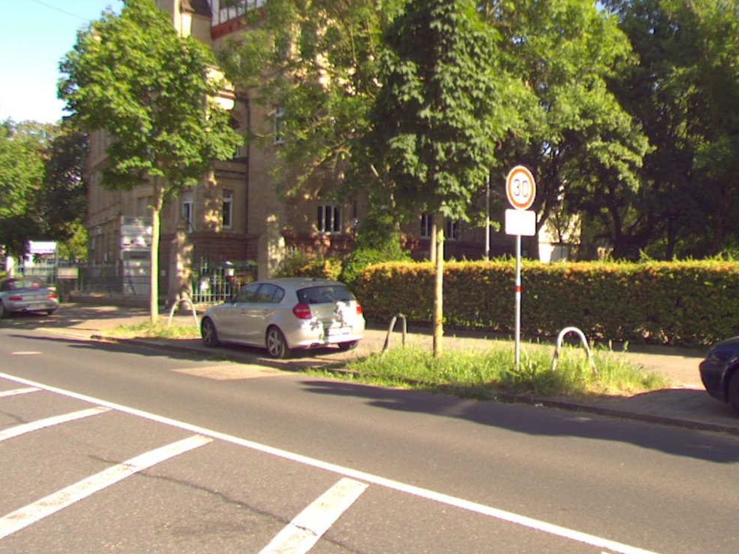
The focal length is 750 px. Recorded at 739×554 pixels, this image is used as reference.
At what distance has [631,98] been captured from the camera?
33.3 m

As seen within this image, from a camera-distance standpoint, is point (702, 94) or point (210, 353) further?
point (702, 94)

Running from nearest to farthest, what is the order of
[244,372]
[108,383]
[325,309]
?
[108,383], [244,372], [325,309]

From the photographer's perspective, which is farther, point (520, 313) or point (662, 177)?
point (662, 177)

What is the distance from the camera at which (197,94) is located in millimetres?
18156

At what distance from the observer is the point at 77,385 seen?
10.9 m

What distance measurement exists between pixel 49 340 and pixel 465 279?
10.5 meters

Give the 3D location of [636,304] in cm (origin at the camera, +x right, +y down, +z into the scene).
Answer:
(503, 52, 1360)

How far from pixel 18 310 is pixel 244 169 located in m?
12.6

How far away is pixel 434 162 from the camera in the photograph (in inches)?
450

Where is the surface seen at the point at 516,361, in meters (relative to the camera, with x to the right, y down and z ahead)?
(1.97, 1.09, 9.88)

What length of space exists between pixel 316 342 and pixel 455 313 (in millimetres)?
4646

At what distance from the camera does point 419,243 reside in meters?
37.1

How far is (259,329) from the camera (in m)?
14.4

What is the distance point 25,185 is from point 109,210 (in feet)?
62.5

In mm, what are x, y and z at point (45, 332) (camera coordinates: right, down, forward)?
(-8785, 1458, 22439)

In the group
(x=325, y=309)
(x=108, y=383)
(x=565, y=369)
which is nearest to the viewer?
(x=565, y=369)

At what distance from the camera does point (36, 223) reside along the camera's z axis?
72.8 m

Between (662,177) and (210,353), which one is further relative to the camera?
(662,177)

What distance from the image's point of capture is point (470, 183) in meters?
11.9

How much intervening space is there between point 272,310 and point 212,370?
5.00 ft

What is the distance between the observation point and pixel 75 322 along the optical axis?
25690mm

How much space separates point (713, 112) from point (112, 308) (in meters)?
24.6
